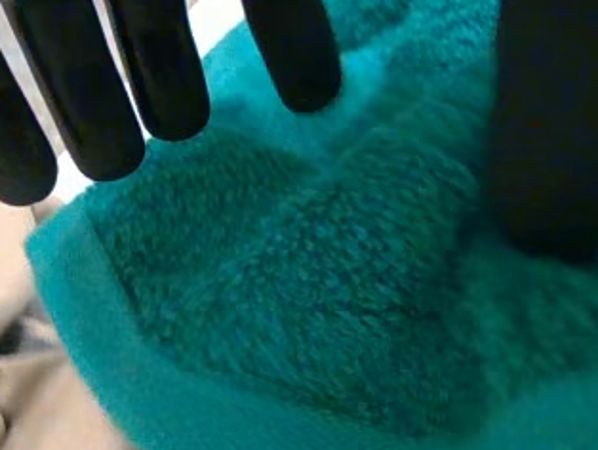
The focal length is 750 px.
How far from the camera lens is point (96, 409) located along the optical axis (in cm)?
16.7

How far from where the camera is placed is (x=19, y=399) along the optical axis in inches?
7.08

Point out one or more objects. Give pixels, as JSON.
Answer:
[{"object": "green towel", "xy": [389, 336]}]

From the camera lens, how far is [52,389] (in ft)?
0.580

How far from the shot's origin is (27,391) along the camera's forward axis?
180 millimetres

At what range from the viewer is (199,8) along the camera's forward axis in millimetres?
517
